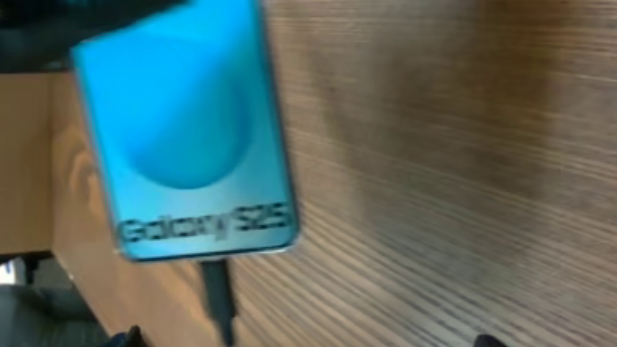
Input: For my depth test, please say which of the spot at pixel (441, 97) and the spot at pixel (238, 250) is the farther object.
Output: spot at pixel (441, 97)
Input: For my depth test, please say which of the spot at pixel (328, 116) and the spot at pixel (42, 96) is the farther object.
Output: spot at pixel (42, 96)
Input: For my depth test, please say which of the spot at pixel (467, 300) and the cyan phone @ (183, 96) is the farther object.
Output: spot at pixel (467, 300)
